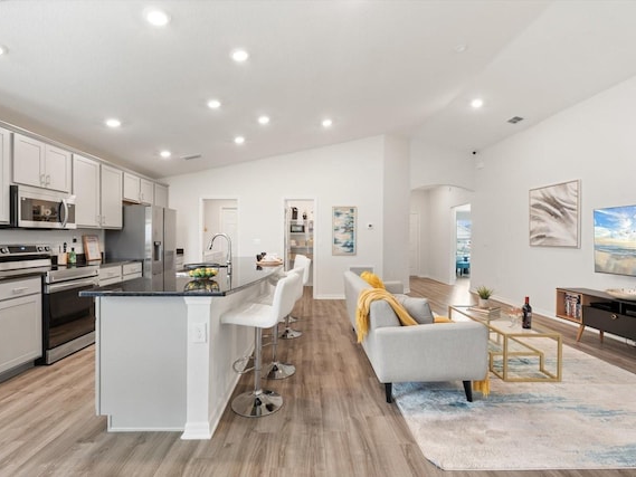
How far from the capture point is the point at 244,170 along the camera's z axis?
271 inches

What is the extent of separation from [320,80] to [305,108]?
2.66 ft

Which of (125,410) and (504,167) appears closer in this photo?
(125,410)

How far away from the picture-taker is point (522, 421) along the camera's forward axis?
2350 millimetres

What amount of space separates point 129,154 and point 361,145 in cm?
424

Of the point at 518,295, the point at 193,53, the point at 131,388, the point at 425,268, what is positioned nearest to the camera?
the point at 131,388

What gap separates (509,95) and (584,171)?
1.51 m

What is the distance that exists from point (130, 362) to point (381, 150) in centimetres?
595

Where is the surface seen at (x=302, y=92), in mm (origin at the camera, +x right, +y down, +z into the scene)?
(-187, -1745, 3984)

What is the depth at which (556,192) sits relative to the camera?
5.21m

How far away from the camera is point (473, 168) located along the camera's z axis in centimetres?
757

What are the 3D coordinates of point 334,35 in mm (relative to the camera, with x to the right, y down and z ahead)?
(146, -1788, 2941)

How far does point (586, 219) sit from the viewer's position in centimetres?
473

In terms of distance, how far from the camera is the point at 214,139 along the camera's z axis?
16.7ft

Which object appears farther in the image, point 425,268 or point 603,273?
point 425,268

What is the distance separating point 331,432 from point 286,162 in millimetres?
5507

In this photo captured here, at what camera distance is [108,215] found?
472 cm

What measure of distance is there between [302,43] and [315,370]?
3.00 metres

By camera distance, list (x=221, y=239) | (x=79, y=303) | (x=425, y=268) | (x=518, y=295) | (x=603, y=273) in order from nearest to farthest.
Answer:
(x=79, y=303), (x=603, y=273), (x=518, y=295), (x=221, y=239), (x=425, y=268)

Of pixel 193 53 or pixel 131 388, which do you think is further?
pixel 193 53

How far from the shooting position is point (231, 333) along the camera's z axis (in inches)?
108

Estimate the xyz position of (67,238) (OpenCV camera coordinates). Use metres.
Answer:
(-3.30, 0.00, 4.37)

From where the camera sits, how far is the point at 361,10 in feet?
8.83
